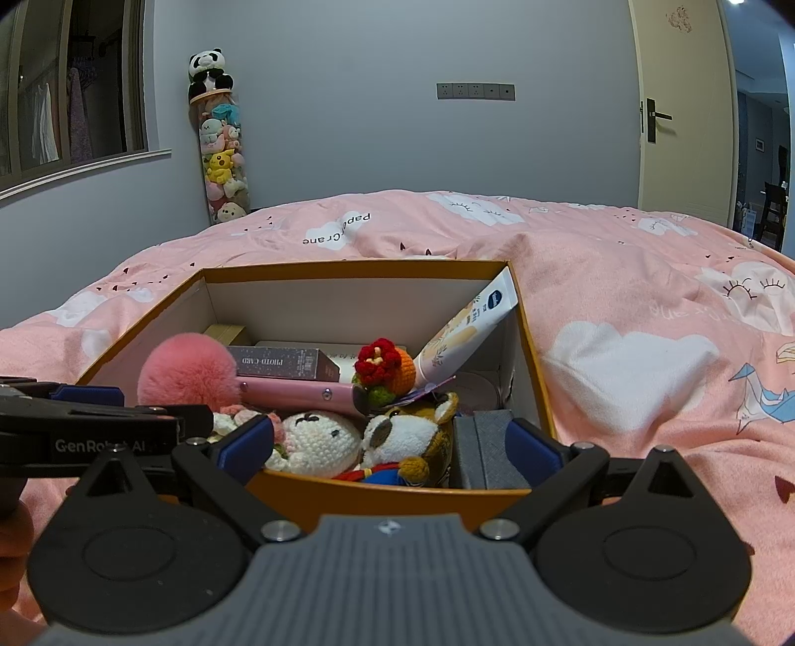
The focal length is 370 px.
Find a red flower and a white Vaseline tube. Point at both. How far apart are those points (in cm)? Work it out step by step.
Red flower: at (376, 366), depth ≈ 26.1 cm
White Vaseline tube: at (453, 344), depth ≈ 27.9 cm
Offset across the image ≈ 5.9 cm
Depth offset = 27.9 − 26.1 = 1.8 cm
Straight-line distance = √(offset across the image² + depth offset²) = √(5.9² + 1.8²) = 6.2 cm
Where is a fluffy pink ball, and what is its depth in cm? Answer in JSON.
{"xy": [189, 368], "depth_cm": 21.7}
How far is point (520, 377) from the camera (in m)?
0.217
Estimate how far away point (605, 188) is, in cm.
172.7
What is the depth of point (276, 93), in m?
1.779
